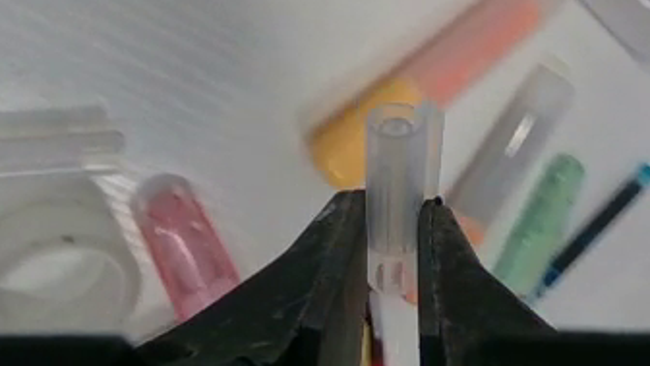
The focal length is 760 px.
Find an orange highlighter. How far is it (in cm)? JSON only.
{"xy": [502, 22], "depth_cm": 28.2}
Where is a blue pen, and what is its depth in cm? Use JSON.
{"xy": [647, 173], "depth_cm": 40.7}
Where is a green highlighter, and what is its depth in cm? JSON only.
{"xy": [534, 239], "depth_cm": 36.4}
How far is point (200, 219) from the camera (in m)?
0.258
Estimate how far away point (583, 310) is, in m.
0.445
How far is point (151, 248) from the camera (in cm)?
25.1
